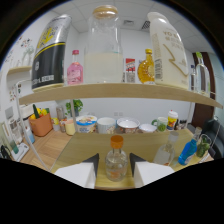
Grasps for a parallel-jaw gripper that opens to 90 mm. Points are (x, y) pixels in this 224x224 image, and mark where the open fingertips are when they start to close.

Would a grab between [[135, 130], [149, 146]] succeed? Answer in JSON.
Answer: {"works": false, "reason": "misses"}

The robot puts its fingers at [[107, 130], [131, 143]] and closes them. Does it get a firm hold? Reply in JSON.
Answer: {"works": false, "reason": "misses"}

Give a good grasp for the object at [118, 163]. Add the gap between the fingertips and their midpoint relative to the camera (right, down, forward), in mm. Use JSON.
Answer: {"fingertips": [[93, 157], [139, 154]], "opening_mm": 70, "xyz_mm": [7, 66, 118]}

